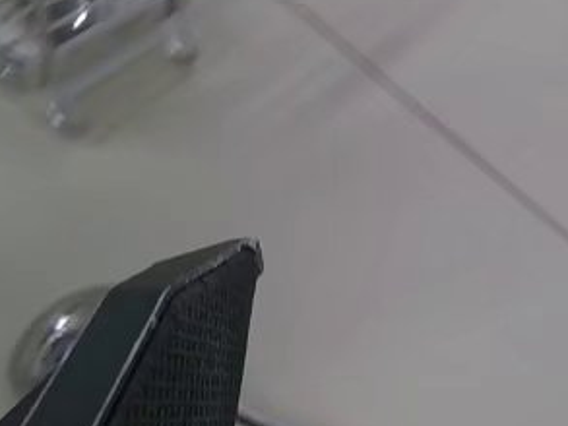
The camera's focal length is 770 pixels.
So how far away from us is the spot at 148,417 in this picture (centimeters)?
7.0
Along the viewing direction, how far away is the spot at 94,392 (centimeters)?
6.6
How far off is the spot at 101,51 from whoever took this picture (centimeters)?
30.0
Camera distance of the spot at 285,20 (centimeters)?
34.3
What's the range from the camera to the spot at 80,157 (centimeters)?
28.1
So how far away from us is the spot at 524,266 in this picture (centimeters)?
27.0
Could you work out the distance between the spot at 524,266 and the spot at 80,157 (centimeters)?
16.2
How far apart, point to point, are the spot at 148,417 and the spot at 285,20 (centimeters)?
29.3
